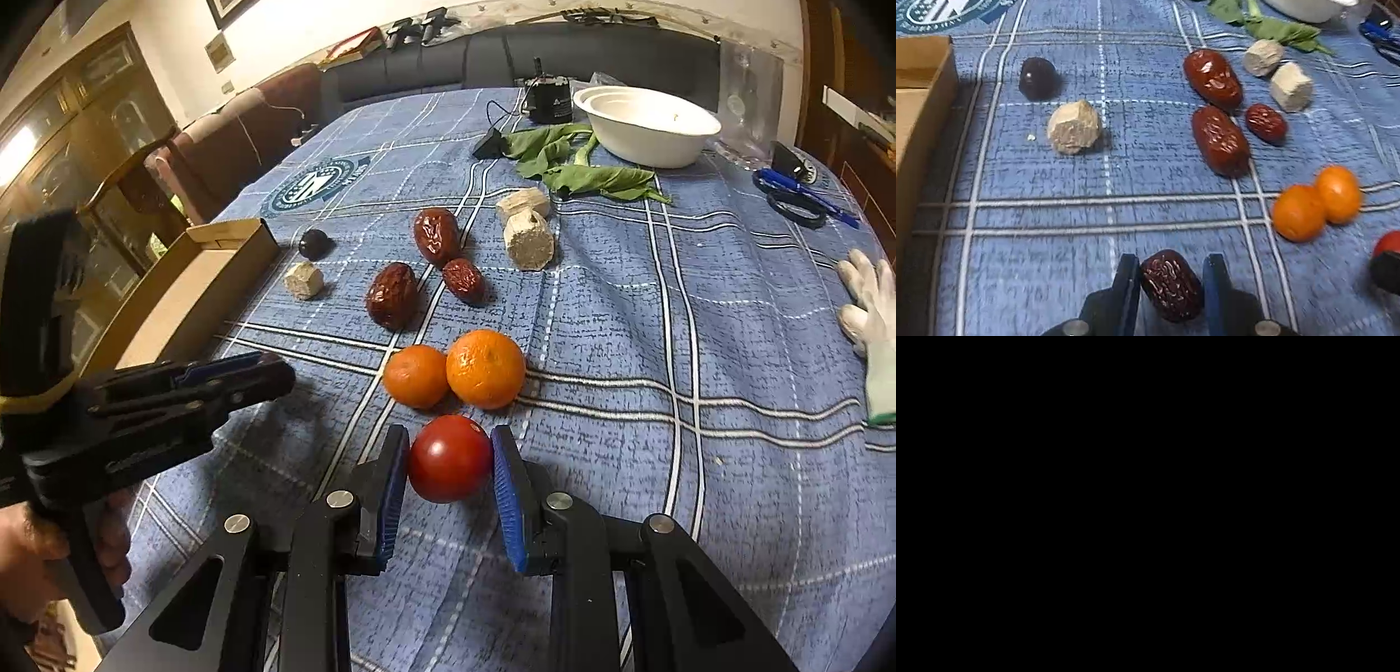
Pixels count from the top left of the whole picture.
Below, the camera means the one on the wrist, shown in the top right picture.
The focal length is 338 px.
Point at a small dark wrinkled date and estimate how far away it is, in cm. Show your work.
Pixel: (1172, 284)
Endpoints: (1151, 302), (1194, 272)
Size in the image = sqrt((1194 - 1151)^2 + (302 - 272)^2) = 52 px
True size ≈ 1.8 cm
Distance = focal length * true size / size in the image = 338 * 1.8 / 52 = 11.7 cm
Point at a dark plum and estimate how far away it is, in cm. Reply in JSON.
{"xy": [1038, 77], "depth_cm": 18.1}
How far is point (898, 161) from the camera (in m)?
0.107
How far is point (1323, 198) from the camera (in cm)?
17.2
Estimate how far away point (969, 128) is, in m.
0.167
